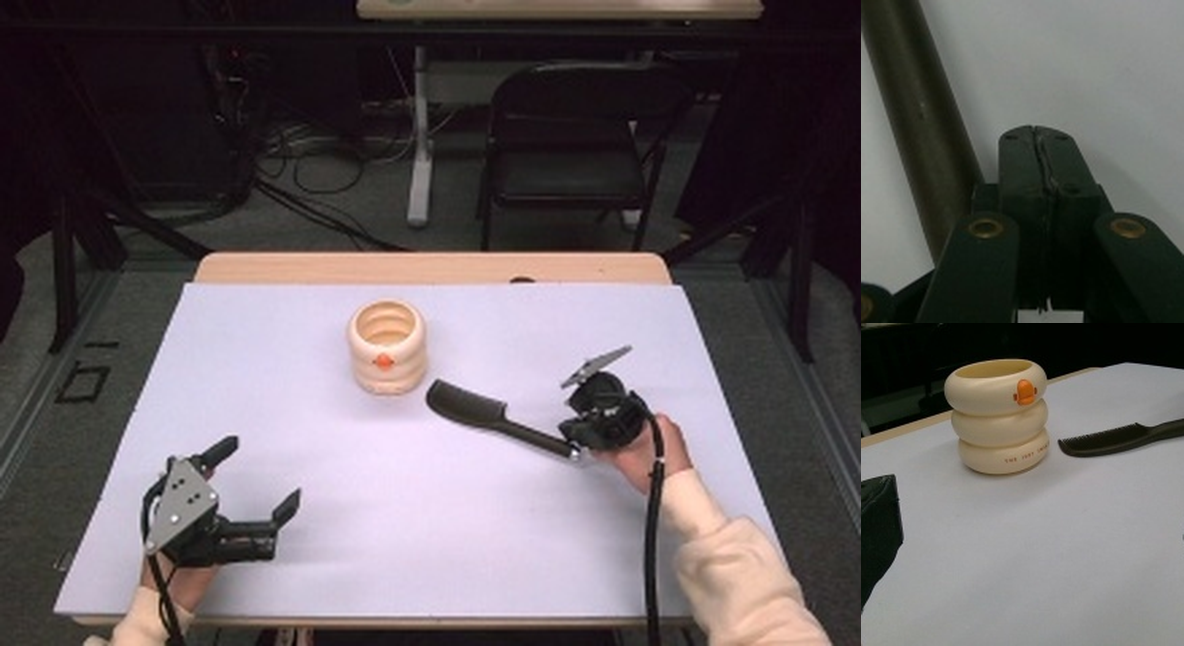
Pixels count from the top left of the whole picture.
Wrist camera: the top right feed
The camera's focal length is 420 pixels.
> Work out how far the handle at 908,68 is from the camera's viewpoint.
It's roughly 9.2 cm from the lens.
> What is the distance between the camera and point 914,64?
Roughly 9.3 cm from the viewpoint.
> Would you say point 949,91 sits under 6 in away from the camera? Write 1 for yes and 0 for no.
1
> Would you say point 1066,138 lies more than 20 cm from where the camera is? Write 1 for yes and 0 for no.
0
